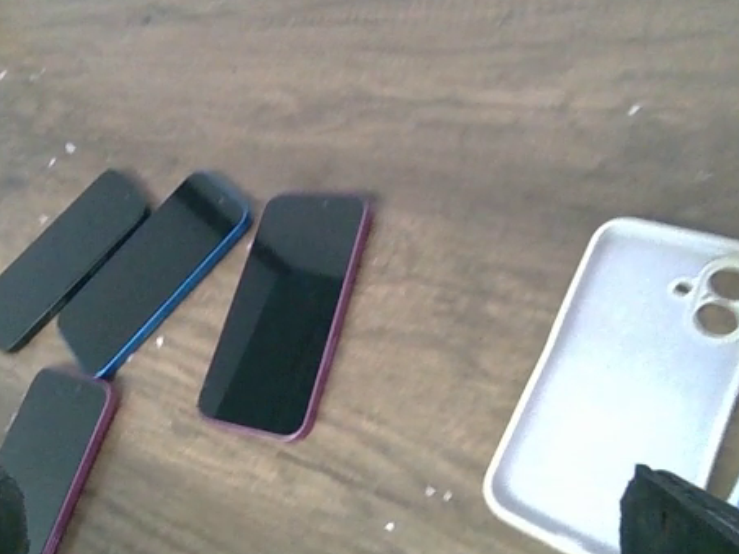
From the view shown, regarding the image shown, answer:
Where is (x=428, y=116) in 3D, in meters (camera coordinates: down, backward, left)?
(-0.100, -0.399, -0.036)

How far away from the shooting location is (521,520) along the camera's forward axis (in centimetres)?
26.9

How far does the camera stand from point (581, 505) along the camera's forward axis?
26.8cm

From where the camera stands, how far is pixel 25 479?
371 mm

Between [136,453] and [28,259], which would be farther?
[28,259]

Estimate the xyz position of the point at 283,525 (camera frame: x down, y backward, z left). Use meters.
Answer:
(0.122, -0.309, 0.043)

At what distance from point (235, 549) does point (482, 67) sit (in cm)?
31.3

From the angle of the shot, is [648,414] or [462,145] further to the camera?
[462,145]

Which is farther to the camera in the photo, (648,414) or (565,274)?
(565,274)

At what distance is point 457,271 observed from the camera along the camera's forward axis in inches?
13.47

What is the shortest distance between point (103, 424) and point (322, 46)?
0.991 ft

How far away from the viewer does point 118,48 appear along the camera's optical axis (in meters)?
0.562

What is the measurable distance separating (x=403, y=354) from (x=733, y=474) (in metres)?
0.148

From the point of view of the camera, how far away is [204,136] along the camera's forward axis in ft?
1.521

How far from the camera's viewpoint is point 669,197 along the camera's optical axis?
32.3 cm

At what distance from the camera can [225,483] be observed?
32.9 cm

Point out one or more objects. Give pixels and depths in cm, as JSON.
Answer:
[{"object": "white case", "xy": [627, 385], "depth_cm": 28.5}, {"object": "black phone", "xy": [64, 258], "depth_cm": 44.0}, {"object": "magenta-edged phone", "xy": [286, 313], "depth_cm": 35.6}, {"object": "reddish-rimmed phone", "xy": [57, 458], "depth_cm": 36.6}]

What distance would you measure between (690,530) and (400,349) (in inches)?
9.96
